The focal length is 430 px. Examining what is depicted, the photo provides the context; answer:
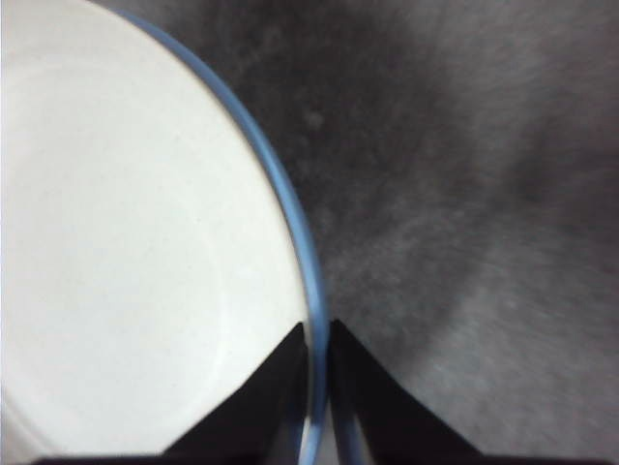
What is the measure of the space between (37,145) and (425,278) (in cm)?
15.5

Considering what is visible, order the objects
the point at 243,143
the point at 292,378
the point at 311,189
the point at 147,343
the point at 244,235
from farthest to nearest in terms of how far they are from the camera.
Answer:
1. the point at 311,189
2. the point at 147,343
3. the point at 244,235
4. the point at 243,143
5. the point at 292,378

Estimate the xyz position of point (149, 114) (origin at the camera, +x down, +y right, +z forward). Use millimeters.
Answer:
(-39, -56, 146)

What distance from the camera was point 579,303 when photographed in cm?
14.8

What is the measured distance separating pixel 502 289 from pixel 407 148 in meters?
0.062

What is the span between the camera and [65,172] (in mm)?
164

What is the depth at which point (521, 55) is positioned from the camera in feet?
0.497

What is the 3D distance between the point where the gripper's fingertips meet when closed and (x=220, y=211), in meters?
0.054

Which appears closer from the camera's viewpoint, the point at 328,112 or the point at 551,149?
the point at 551,149

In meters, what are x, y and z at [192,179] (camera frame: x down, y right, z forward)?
(-0.017, -0.042, 0.146)

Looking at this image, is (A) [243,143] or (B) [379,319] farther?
(B) [379,319]

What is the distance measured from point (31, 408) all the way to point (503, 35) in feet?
0.800

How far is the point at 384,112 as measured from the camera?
0.171 meters

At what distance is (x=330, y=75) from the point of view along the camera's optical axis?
0.180 m

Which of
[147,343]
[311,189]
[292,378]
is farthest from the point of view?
[311,189]

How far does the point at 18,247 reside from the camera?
179 millimetres

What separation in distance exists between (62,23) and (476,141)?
0.472 ft

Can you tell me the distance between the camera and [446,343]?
0.548 ft

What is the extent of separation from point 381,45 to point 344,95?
0.023m

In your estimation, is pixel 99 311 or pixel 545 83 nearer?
pixel 545 83

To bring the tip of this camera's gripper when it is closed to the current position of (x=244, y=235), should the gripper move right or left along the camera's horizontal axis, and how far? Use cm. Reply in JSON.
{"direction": "left", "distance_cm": 2.5}

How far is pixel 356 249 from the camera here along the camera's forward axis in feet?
0.586

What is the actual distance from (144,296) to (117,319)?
0.056 ft

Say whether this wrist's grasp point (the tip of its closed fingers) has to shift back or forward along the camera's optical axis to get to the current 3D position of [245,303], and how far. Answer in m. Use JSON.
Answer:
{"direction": "forward", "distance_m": 0.023}

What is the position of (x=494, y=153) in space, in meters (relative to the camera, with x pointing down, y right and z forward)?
(-0.028, 0.063, 0.156)

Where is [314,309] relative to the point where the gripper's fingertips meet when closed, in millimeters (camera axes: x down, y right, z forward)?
(-10, -2, -11)

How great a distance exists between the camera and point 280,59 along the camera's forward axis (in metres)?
0.190
